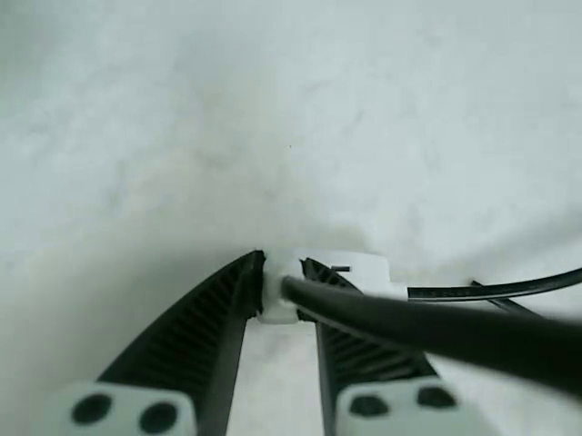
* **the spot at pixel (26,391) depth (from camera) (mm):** 147
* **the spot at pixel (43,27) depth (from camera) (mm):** 197
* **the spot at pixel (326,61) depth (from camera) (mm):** 202
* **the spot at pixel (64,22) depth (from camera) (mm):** 199
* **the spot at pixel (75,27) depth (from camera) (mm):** 199
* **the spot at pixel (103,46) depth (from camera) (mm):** 196
